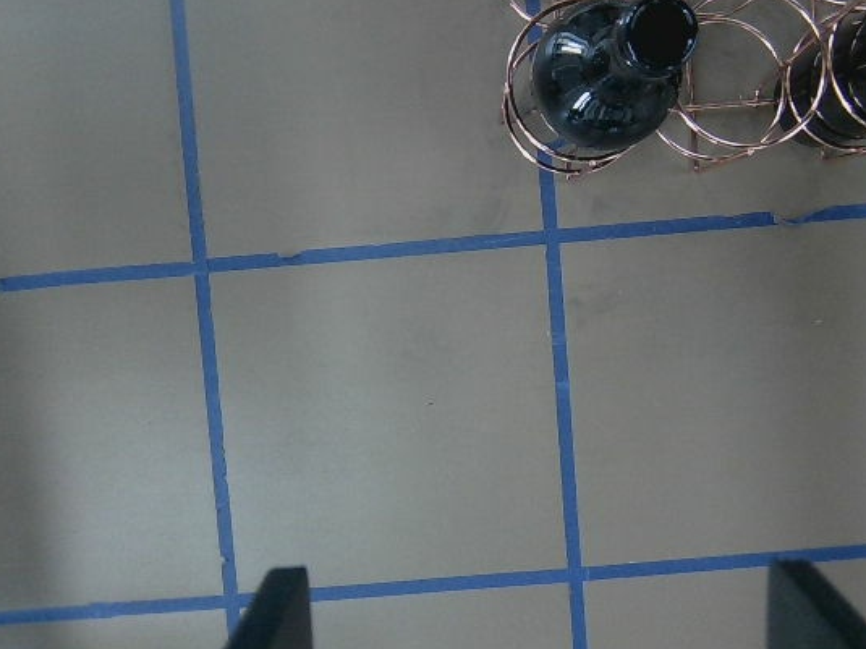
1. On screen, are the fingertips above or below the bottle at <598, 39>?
below
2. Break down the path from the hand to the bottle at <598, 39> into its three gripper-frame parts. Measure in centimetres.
4.1 cm right, 15.4 cm up and 19.0 cm forward
